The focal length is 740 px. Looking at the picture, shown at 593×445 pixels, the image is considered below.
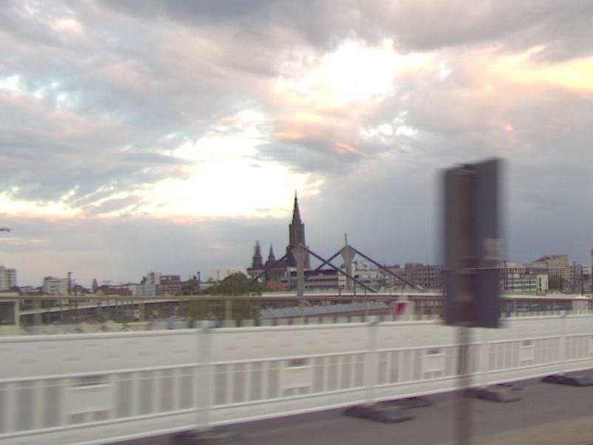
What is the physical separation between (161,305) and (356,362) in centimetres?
867

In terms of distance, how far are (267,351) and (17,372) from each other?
7.72 feet

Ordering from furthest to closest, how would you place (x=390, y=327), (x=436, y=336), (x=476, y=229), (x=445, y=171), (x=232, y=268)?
(x=232, y=268) → (x=390, y=327) → (x=436, y=336) → (x=445, y=171) → (x=476, y=229)

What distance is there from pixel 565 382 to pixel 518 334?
136 centimetres

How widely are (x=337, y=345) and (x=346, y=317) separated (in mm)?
322

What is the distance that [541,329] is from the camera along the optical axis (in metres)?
10.6

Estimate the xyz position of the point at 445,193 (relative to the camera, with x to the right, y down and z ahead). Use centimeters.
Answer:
(92, -17, 446)

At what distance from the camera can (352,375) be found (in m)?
8.16

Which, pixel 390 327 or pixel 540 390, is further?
pixel 390 327

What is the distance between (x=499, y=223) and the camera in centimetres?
402

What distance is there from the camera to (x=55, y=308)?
14917 millimetres

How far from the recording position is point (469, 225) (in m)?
4.20

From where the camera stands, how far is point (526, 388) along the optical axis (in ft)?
33.4

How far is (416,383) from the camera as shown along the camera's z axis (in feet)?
29.0

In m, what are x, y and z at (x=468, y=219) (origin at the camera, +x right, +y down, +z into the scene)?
(1.00, -0.03, 4.21)

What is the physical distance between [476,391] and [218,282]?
5657cm

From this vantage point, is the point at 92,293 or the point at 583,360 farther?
the point at 92,293

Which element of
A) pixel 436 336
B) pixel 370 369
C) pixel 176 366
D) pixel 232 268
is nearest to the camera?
pixel 176 366

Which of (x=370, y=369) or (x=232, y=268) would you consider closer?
(x=370, y=369)

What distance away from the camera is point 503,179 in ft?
13.2

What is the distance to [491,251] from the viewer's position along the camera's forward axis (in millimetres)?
4084

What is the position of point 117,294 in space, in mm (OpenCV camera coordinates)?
(-3557, 1410, 15678)

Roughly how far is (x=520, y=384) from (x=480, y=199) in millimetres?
7100
